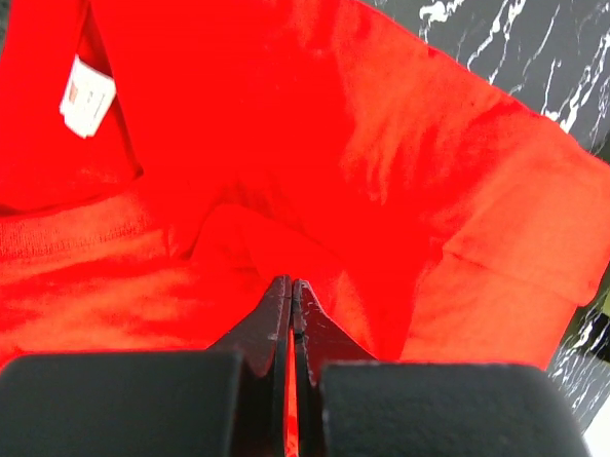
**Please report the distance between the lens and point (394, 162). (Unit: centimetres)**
27.7

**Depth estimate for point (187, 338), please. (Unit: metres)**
0.246

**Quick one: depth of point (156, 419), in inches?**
1.2

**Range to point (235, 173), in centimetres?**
22.3

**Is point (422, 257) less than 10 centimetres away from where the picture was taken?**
No

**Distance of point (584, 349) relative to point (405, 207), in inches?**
19.3

